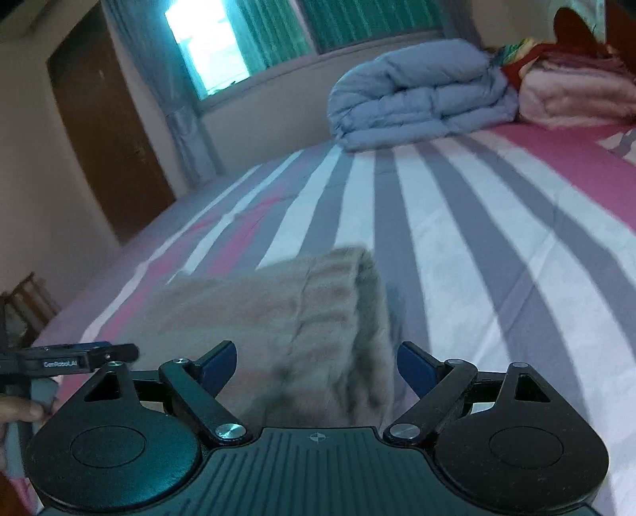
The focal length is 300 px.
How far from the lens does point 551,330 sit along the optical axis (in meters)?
0.162

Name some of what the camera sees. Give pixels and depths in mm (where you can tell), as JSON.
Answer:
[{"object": "pants", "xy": [286, 326]}, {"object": "brown door", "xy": [107, 139], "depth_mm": 1559}]

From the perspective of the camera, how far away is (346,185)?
551 mm

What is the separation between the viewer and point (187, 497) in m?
0.035

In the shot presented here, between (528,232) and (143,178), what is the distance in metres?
2.162

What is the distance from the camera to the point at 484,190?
35.8 cm

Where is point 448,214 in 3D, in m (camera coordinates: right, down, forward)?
(0.160, -0.074, 0.337)

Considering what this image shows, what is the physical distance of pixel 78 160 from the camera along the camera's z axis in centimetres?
164.5

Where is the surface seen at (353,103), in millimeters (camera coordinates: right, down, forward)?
(94, -468, 710)

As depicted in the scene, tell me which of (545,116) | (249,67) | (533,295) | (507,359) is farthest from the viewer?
(249,67)

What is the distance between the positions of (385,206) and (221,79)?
5.559 ft

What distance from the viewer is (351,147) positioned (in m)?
0.758

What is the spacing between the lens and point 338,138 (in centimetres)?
78.1

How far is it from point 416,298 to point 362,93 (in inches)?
26.72

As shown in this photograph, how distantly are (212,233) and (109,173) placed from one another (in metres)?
1.857

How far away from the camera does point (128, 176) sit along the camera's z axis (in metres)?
1.720

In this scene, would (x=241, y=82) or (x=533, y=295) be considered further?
(x=241, y=82)

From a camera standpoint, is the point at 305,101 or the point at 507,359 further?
the point at 305,101
